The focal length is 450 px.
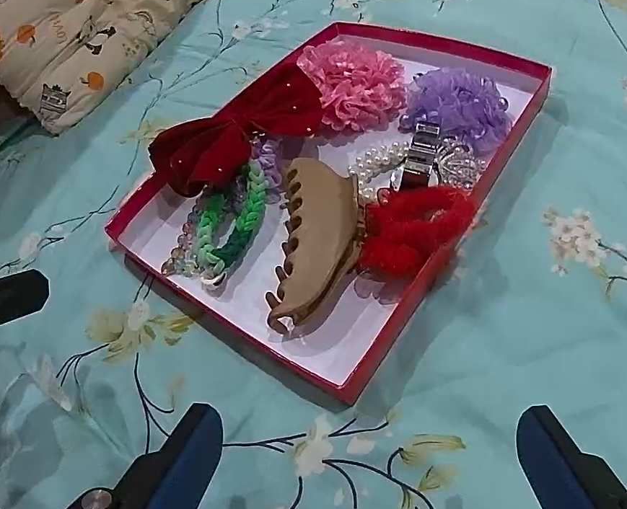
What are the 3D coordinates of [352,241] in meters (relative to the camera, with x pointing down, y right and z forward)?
(-0.007, 0.021, 0.240)

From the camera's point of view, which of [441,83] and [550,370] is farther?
[441,83]

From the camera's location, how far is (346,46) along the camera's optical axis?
32.9cm

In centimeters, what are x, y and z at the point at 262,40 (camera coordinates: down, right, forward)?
(-24.0, -6.1, 45.7)

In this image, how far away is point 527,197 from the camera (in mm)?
255

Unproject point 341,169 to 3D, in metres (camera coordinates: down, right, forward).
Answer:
(-0.060, 0.019, 0.308)

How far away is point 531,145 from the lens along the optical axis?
0.282m

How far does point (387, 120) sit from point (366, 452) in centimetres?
24.2

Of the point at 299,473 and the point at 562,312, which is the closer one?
the point at 299,473

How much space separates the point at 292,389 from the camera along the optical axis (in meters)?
0.214

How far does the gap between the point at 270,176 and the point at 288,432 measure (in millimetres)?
169

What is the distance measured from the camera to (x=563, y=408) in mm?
176

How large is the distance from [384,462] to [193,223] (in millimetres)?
201

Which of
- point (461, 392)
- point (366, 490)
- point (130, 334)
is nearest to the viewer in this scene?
point (366, 490)

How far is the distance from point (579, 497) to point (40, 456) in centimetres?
25.8

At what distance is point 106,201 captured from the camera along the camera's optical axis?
1.192ft

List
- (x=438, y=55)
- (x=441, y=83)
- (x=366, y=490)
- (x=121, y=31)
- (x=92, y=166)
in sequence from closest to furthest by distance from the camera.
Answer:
(x=366, y=490), (x=441, y=83), (x=438, y=55), (x=92, y=166), (x=121, y=31)

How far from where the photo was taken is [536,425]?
9.4 centimetres

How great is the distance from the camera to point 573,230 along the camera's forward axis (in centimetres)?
23.4

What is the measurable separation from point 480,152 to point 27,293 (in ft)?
0.906

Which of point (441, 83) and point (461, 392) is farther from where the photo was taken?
point (441, 83)

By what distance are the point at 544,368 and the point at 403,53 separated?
0.302 metres

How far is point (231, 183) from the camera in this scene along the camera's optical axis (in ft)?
0.941
